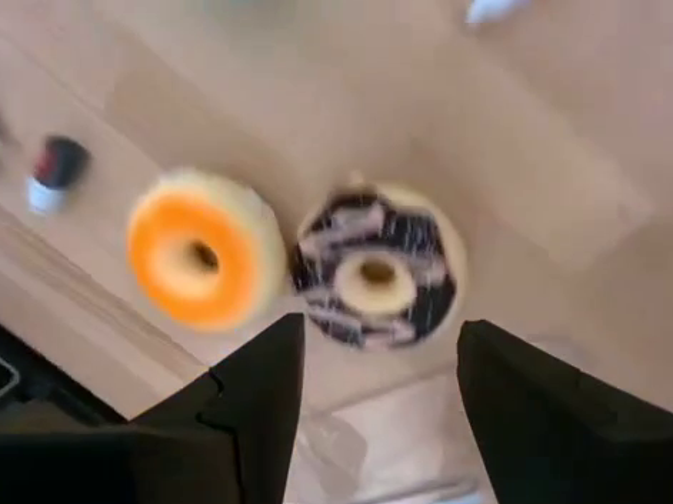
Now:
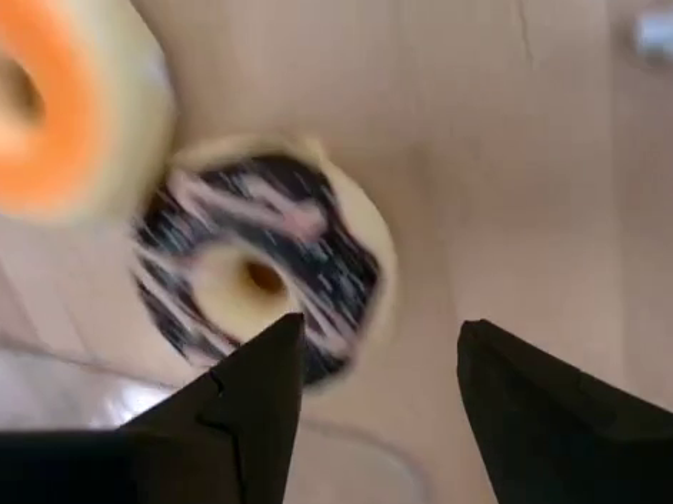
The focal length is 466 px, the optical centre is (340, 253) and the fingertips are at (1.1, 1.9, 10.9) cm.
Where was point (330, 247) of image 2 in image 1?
[394, 220]
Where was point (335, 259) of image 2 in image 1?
[404, 224]
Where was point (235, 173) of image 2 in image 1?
[326, 222]
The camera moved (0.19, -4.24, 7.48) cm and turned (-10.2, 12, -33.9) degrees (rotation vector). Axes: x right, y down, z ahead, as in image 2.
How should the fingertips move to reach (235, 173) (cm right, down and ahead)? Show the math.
Match in image 1: (326, 222)
Lens distortion: small
With the camera's turn undone = (326, 222) rotated by (10.2, -12, 33.9) degrees = (276, 108)
Shift in y = 108 - 173 = -65 px
Pixels from centre = 108 - 253 = -145 px
Depth = (focal length * move down - pixels from centre * move ahead) / shift = (466 * (-4.24) - (-145) * 7.48) / (-65) = (-1975.84 - (-1084.6)) / (-65) = -891.24 / (-65) = 13.7 cm
Right of the camera = (x - centre x) * depth / focal length = (235 - 340) * 13.7 / 466 = -3.1 cm
Down from the camera = (y - centre y) * depth / focal length = (173 - 253) * 13.7 / 466 = -2.4 cm
From the fingertips = (right, down, depth) - fingertips = (-3.1, -2.4, 13.7) - (1.1, 1.9, 10.9) = (-4.2, -4.3, 2.8) cm
Would closing now pinch that exact spot? no
